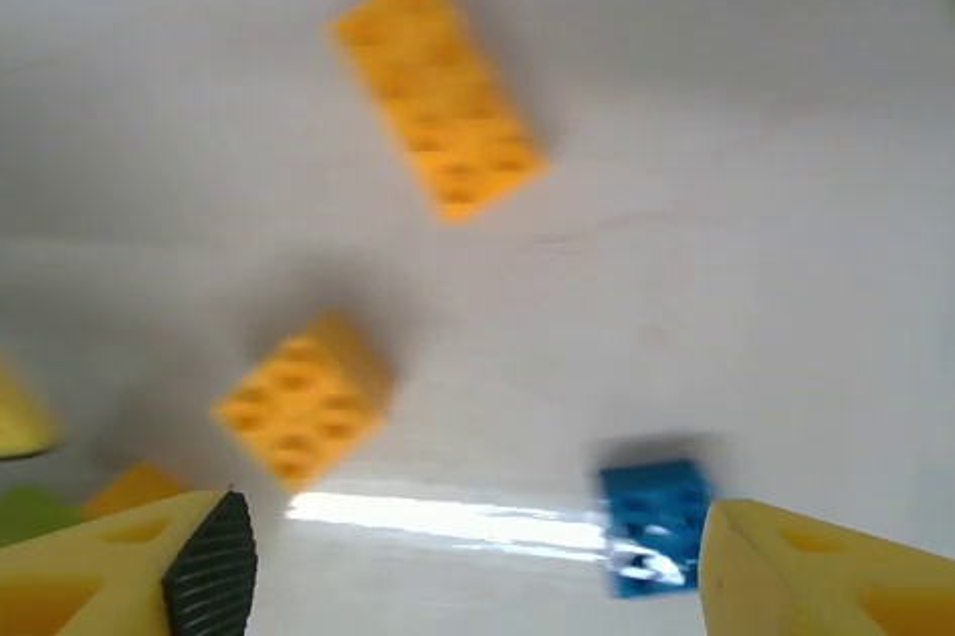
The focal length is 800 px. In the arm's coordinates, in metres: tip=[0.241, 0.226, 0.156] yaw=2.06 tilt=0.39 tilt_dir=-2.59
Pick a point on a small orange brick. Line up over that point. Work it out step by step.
Small orange brick: pixel (303, 400)
Going straight down, the gripper lands at: (486, 326)
Error right in the image ≈ -0.046 m
Error up in the image ≈ -0.013 m
Image right, in the arm's axes = (cos(yaw), sin(yaw)) = (cos(2.06), sin(2.06)) = (-0.470, 0.883)
Image up, in the arm's axes = (-sin(yaw), cos(yaw)) = (-0.883, -0.470)
Move = error right × image right + error up × image up = -0.046 × (-0.470, 0.883) + (-0.013) × (-0.883, -0.470) = (0.033, -0.035) m
Goal = tip + move = (0.241, 0.226) + (0.033, -0.035) = (0.274, 0.191) m
Length of the move = √(0.033² + (-0.035)²) = 0.048 m
Lined up before the move (within 0.02 m)? 0.048 ≥ 0.02, so no
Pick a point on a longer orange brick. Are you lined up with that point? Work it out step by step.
Longer orange brick: pixel (433, 91)
Going straight down, the gripper lands at: (486, 326)
Error right in the image ≈ -0.014 m
Error up in the image ≈ 0.066 m
Image right, in the arm's axes = (cos(yaw), sin(yaw)) = (cos(2.06), sin(2.06)) = (-0.470, 0.883)
Image up, in the arm's axes = (-sin(yaw), cos(yaw)) = (-0.883, -0.470)
Move = error right × image right + error up × image up = -0.014 × (-0.470, 0.883) + 0.066 × (-0.883, -0.470) = (-0.052, -0.043) m
Goal = tip + move = (0.241, 0.226) + (-0.052, -0.043) = (0.189, 0.183) m
Length of the move = √((-0.052)² + (-0.043)²) = 0.067 m
Lined up (within 0.02 m)? 0.067 ≥ 0.02, so no
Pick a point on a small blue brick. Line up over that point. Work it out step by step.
Small blue brick: pixel (655, 517)
Going straight down, the gripper lands at: (486, 326)
Error right in the image ≈ 0.048 m
Error up in the image ≈ -0.050 m
Image right, in the arm's axes = (cos(yaw), sin(yaw)) = (cos(2.06), sin(2.06)) = (-0.470, 0.883)
Image up, in the arm's axes = (-sin(yaw), cos(yaw)) = (-0.883, -0.470)
Move = error right × image right + error up × image up = 0.048 × (-0.470, 0.883) + (-0.050) × (-0.883, -0.470) = (0.022, 0.066) m
Goal = tip + move = (0.241, 0.226) + (0.022, 0.066) = (0.263, 0.292) m
Length of the move = √(0.022² + 0.066²) = 0.070 m
Lined up before the move (within 0.02 m)? 0.070 ≥ 0.02, so no
